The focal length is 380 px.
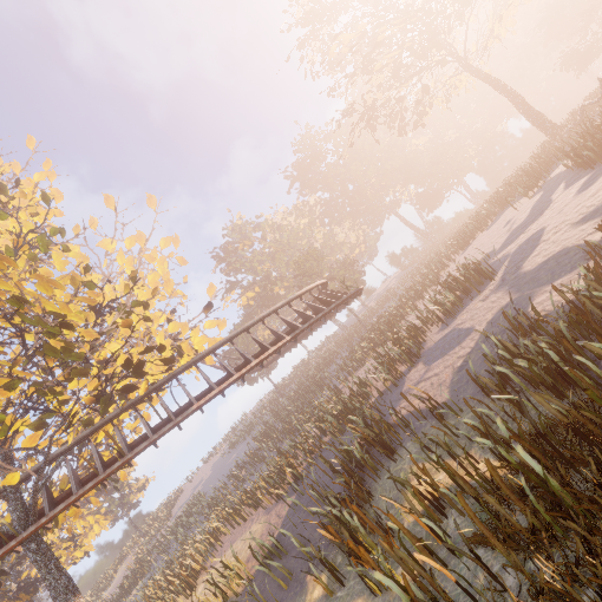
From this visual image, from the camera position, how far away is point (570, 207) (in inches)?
539

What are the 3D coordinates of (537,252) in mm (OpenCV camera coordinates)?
(8487, -1757, 13087)

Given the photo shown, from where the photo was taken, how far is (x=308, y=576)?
31.2 ft

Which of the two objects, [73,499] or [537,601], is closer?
[537,601]

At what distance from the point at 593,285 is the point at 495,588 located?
5456 millimetres

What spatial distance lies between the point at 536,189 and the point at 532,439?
2004cm

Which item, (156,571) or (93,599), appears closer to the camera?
(156,571)

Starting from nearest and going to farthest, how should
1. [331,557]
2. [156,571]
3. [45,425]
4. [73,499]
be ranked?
[331,557] → [45,425] → [73,499] → [156,571]

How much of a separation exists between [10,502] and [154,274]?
8723 millimetres

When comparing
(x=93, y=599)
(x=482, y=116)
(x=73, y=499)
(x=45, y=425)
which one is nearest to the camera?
(x=45, y=425)

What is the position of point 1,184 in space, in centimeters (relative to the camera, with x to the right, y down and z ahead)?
(-1121, -439, 1471)

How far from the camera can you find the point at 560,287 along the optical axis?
1019 cm

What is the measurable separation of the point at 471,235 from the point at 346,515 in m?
28.4

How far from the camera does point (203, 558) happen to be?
794 inches

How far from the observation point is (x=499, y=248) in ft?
60.3

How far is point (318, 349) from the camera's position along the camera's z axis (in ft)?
232

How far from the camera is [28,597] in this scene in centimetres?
2393

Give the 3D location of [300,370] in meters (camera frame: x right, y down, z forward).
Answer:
(0.11, 11.95, 65.86)

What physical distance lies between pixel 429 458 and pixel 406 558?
4112 millimetres

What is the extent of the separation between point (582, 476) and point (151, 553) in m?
49.1

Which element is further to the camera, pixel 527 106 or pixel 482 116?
pixel 482 116

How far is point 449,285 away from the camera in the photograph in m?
19.3

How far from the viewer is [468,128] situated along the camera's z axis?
73.5m
